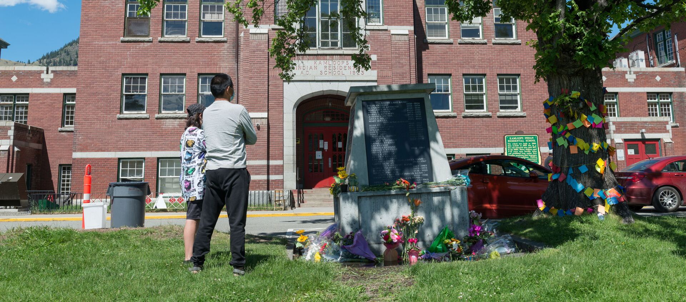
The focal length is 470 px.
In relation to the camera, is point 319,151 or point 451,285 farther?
point 319,151

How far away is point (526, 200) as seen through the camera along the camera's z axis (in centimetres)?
1039

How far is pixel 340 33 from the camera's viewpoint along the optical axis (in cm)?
1928

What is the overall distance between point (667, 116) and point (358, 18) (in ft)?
64.4

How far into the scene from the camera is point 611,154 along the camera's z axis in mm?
8008

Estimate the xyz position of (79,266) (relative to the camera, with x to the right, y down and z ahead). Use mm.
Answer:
(-2776, 1216, 4918)

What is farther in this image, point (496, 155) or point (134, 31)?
point (134, 31)

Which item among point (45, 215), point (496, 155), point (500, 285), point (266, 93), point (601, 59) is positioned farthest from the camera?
point (266, 93)

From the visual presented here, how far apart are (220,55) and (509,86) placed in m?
12.6

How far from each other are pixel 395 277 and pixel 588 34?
5231mm

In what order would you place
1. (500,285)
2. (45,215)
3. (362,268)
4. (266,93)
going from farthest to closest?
(266,93) > (45,215) > (362,268) > (500,285)

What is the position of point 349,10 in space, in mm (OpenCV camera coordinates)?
(137, -3070, 10203)

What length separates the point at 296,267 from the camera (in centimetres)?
473

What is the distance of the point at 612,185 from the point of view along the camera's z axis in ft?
24.4

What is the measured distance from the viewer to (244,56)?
19.3 meters

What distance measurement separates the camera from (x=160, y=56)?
64.1 feet

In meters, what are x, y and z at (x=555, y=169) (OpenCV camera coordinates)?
(3.62, 0.31, 7.94)

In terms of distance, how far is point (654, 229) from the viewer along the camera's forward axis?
21.0 feet

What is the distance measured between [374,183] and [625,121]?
68.2 feet

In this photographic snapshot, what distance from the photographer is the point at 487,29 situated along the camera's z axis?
2081cm

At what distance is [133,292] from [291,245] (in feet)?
9.97

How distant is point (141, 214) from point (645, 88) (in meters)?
24.1

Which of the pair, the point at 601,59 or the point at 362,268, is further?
the point at 601,59
